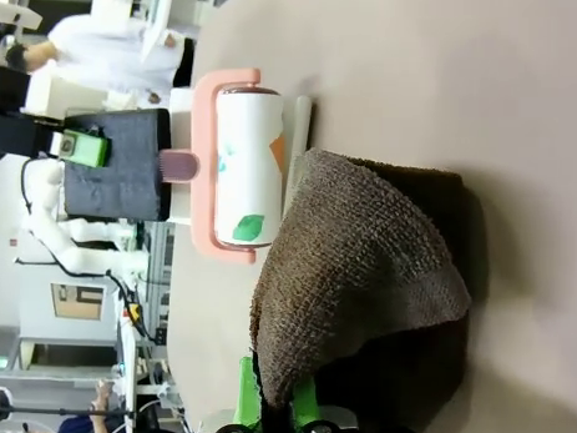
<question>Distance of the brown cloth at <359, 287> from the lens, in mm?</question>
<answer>126 millimeters</answer>
